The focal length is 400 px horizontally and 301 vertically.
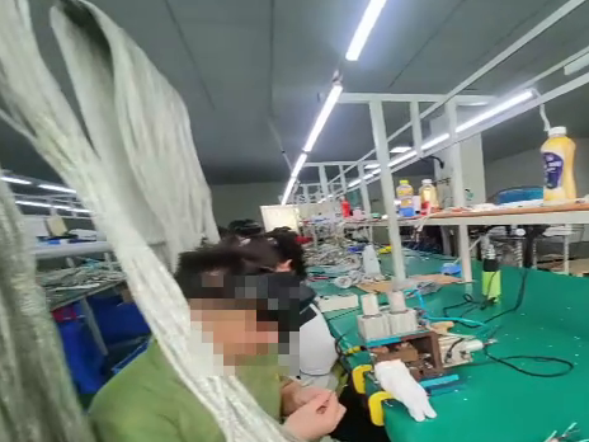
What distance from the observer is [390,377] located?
2.192 ft

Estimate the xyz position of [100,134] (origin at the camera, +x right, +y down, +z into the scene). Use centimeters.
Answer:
(-36.1, -21.2, 101.4)

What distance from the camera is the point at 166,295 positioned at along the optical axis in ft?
1.453

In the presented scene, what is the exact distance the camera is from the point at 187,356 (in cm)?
40.9

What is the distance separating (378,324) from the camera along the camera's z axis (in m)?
0.727

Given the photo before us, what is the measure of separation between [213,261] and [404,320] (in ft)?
1.204

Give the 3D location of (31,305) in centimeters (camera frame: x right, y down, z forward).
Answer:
(-28.3, 13.3, 53.9)

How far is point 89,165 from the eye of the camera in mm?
494

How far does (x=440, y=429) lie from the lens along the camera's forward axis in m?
0.562

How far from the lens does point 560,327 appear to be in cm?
89.3

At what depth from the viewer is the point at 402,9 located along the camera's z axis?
270.9cm

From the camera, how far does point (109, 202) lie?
484 mm

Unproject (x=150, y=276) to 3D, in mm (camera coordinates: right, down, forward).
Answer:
(-137, 78, 456)
